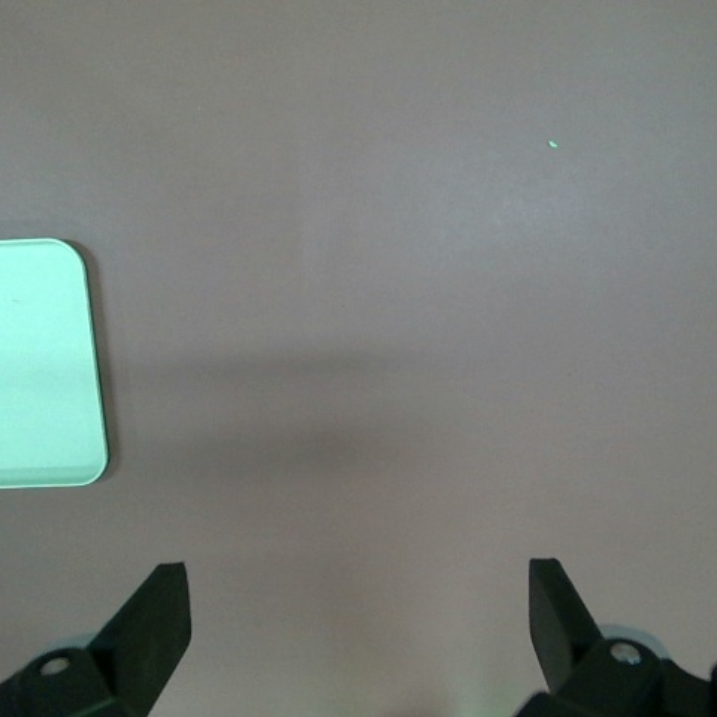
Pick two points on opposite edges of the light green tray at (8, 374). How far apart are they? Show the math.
Actual size ≈ 27.0 cm
Opposite edges: (11, 239), (11, 486)
Size in pixels = 486 − 239 = 247 px
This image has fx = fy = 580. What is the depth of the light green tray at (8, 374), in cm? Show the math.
Depth = focal length × actual size / size in pixels = 580 × 27.0 / 247 = 63.4 cm
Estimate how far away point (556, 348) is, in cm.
60.2
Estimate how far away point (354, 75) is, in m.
0.563
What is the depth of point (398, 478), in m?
0.630
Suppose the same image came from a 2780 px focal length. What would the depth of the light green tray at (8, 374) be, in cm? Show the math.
Depth = focal length × actual size / size in pixels = 2780 × 27.0 / 247 = 303.9 cm
